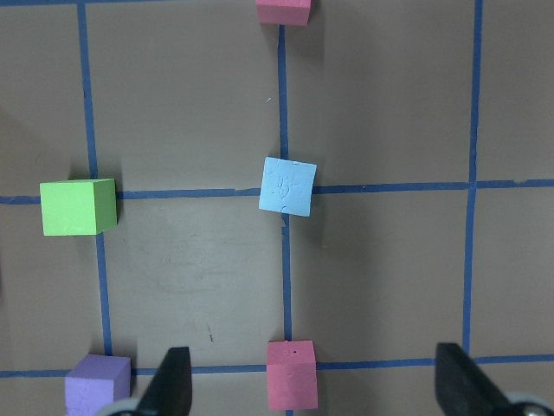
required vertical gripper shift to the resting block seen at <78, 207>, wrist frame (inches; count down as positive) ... -1.0
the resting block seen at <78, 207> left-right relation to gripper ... left
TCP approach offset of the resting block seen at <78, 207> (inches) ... 11.8
